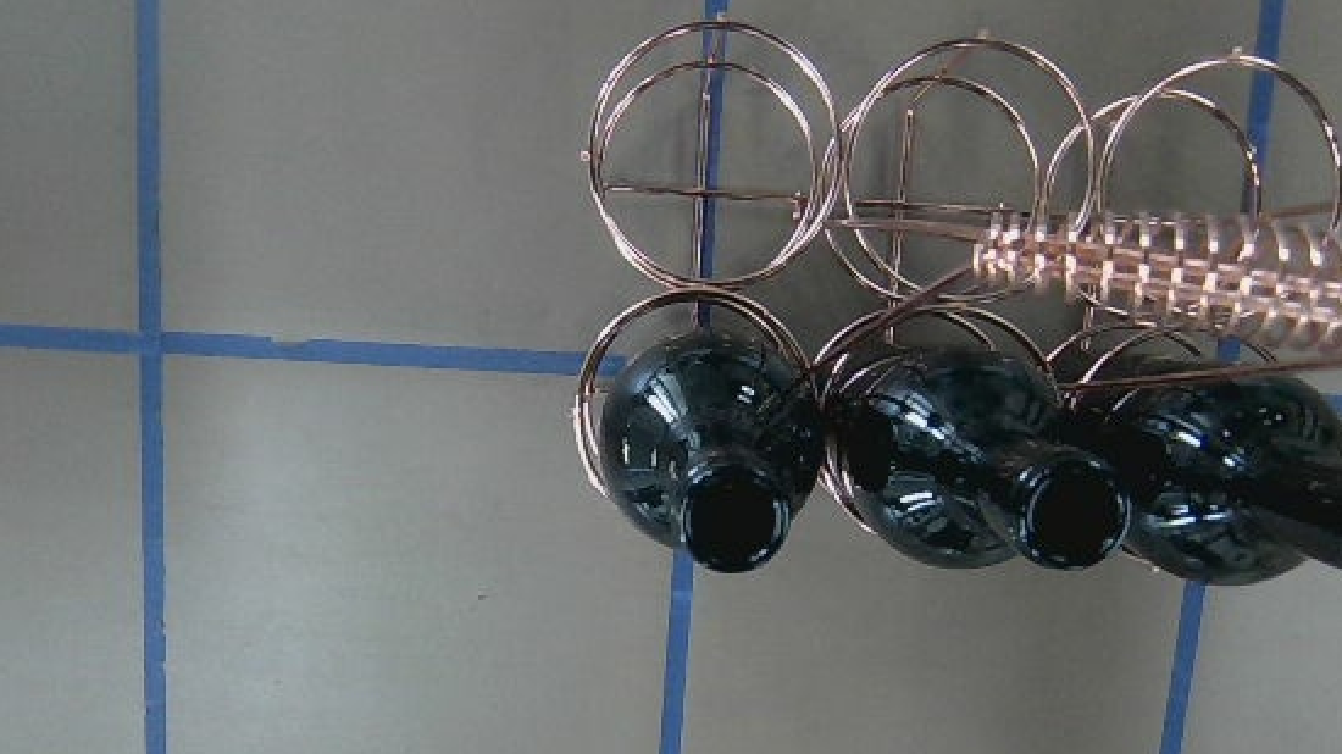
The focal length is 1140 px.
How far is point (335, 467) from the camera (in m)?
0.518
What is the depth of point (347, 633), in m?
0.532
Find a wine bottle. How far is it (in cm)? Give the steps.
Pixel: (711, 420)
Endpoints: (658, 537), (762, 341)
Apparent size = √((762 - 658)² + (537 - 341)²) = 222 px
Physical size ≈ 7.1 cm
Distance = focal length × physical size / apparent size = 1140 × 7.1 / 222 = 36.5 cm
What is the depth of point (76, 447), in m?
0.516
